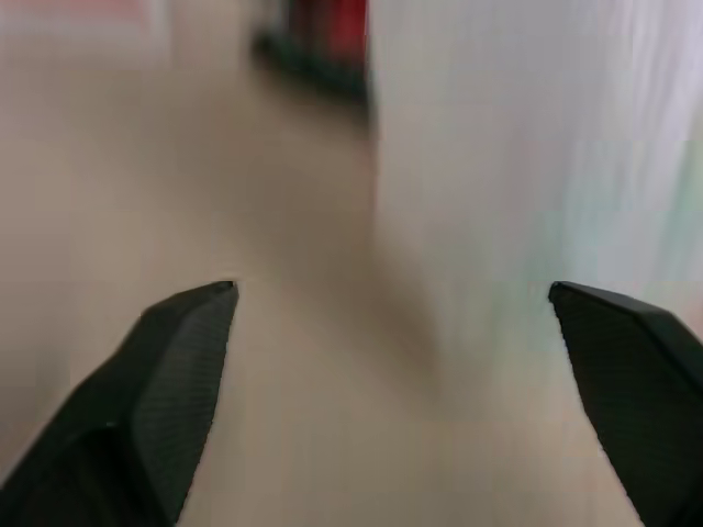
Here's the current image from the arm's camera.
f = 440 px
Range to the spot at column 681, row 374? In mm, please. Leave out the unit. 64
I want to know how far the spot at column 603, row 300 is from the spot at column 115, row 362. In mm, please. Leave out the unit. 84
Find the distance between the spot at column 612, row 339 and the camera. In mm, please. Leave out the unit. 78
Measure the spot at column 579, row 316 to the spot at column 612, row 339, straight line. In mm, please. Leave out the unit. 11
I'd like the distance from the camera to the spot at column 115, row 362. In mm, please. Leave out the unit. 62
